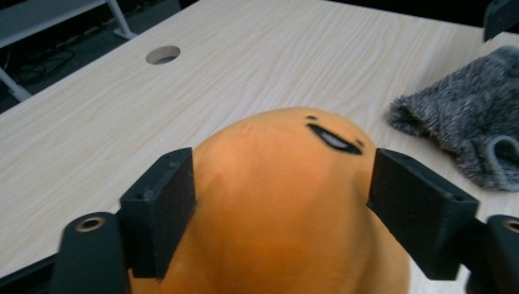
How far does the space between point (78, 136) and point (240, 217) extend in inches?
9.96

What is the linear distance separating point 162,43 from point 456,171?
1.305 ft

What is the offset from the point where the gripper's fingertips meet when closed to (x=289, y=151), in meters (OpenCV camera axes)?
(0.005, -0.005, 0.021)

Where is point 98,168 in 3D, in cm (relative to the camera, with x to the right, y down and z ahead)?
(-15.4, 2.0, 25.3)

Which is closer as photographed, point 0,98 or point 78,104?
point 78,104

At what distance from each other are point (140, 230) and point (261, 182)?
67mm

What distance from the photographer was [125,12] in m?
2.060

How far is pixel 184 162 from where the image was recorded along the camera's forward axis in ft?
0.294

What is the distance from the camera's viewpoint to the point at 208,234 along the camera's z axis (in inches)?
4.58

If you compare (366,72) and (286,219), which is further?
(366,72)

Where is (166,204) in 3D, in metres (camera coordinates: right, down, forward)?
(-0.026, 0.016, 0.074)

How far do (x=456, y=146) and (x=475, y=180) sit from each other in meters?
0.030

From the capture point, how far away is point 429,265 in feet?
0.239

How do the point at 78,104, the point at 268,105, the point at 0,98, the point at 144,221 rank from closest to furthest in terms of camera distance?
the point at 144,221
the point at 268,105
the point at 78,104
the point at 0,98

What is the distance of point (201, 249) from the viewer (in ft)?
0.375

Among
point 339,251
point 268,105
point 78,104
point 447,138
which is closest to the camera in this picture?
point 339,251

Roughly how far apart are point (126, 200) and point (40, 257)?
205 millimetres

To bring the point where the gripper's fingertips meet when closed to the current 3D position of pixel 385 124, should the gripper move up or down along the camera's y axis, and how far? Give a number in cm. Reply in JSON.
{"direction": "up", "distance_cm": 2.9}

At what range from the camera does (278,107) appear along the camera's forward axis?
28.3 centimetres

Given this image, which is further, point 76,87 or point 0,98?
point 0,98

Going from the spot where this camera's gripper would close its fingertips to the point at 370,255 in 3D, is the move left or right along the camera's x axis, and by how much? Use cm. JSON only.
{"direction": "right", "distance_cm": 3.4}

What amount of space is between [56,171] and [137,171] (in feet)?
0.276

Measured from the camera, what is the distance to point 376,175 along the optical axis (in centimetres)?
10.1

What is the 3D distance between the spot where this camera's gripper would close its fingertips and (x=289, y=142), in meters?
0.028

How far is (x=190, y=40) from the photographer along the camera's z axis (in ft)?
1.295

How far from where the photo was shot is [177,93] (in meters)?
0.315

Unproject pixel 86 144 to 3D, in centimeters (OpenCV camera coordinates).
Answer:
(-18.0, -0.2, 27.5)
